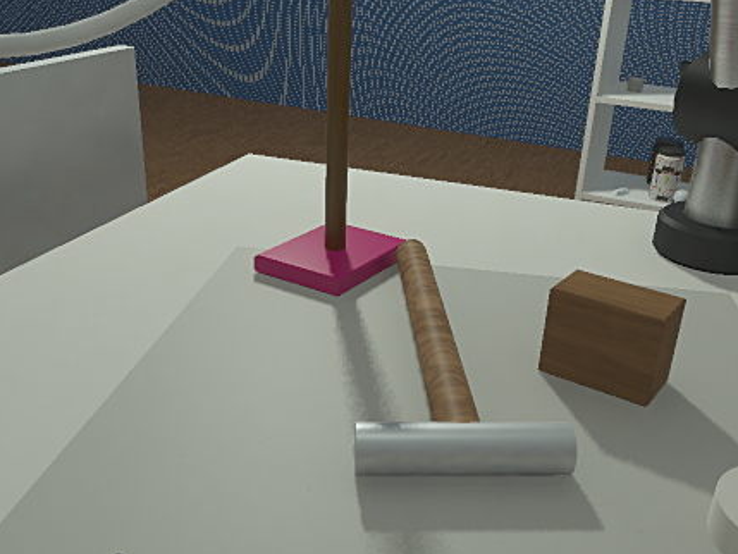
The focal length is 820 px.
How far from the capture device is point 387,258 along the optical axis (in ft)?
2.153

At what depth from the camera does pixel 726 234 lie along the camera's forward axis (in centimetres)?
67.1

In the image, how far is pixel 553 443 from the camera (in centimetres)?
40.1

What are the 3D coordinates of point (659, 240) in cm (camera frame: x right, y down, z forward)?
(25.4, -3.2, 71.5)

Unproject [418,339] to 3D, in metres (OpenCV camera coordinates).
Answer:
(0.031, 0.039, 0.509)

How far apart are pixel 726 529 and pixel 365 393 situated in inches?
8.23

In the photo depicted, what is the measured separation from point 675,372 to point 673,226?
21.3 cm

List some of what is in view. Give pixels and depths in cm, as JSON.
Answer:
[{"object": "block", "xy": [611, 336], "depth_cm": 47.8}, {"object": "hammer", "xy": [453, 406], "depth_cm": 42.5}]

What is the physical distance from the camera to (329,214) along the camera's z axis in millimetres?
642

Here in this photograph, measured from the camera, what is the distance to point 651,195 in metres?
2.167

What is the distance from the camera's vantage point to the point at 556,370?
0.507 meters

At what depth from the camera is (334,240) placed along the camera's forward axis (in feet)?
2.129

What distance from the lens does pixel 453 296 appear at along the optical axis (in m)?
0.617
